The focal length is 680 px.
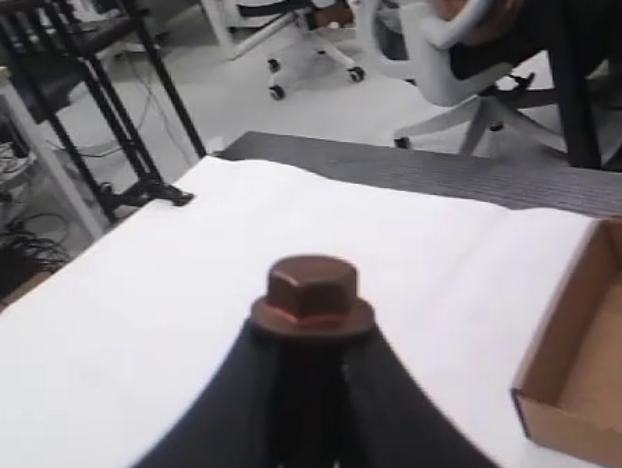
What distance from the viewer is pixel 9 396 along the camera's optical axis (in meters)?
0.587

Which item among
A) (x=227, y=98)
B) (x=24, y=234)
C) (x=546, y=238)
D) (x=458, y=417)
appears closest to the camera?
(x=458, y=417)

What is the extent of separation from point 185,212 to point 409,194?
25.6 cm

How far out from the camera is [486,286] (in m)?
0.499

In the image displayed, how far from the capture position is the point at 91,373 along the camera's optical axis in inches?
22.51

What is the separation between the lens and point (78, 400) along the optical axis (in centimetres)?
55.0

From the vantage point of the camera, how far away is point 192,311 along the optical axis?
1.951ft

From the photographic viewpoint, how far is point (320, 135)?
100.29 inches

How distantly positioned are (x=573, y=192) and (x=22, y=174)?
113.02 inches

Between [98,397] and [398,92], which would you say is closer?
[98,397]

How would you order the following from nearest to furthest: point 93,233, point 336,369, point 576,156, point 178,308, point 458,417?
point 336,369
point 458,417
point 178,308
point 576,156
point 93,233

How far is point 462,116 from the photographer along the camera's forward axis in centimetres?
204.5

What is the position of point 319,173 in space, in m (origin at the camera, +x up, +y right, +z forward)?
(0.065, 0.009, 0.725)

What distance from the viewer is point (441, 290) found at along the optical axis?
51.1 centimetres

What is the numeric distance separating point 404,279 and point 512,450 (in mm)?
172

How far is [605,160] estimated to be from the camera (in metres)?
1.604

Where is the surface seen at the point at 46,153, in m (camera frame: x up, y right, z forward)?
(0.213, -0.701, 1.810)

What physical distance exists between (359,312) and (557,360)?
322 mm

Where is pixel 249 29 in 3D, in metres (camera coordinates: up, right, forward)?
(1.188, -0.358, 3.910)

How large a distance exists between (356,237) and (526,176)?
0.158 metres

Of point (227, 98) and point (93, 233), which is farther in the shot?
point (227, 98)

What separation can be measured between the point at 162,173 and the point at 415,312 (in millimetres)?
2235

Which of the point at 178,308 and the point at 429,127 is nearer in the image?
the point at 178,308
